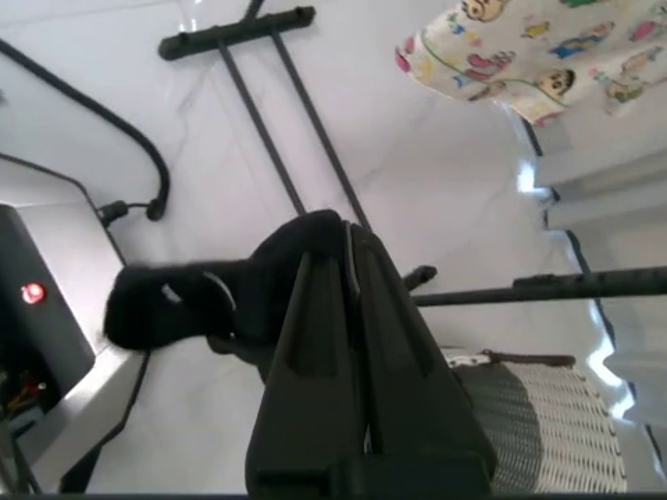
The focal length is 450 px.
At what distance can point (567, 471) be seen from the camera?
0.847 meters

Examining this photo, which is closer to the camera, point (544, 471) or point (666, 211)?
point (544, 471)

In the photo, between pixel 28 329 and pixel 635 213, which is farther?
pixel 635 213

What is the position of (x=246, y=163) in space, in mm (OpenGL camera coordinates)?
(-197, 196, -996)

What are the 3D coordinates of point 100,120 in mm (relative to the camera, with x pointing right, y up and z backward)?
(-467, 261, -860)

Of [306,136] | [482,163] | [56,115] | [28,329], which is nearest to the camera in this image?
[28,329]

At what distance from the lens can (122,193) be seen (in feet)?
2.843

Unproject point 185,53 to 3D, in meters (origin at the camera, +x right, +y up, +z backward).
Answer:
(-0.322, 0.428, -0.945)

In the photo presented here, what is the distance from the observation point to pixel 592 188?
1.314 metres

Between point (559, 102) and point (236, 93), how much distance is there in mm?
699

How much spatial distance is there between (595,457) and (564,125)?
93.3cm

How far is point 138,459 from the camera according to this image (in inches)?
32.81

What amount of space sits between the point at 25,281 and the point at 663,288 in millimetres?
787

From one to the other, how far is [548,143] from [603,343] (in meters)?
0.655

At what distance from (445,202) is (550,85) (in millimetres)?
738

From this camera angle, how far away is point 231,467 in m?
0.906

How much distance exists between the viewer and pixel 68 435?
22.96 inches

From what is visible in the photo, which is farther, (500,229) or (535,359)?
(500,229)

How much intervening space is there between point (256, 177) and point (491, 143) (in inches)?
29.04

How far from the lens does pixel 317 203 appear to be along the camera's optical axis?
1.075 metres

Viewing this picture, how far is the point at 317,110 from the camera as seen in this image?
1.098 meters

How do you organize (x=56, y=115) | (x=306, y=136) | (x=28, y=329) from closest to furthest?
(x=28, y=329) → (x=56, y=115) → (x=306, y=136)

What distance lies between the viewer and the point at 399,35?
4.093 ft
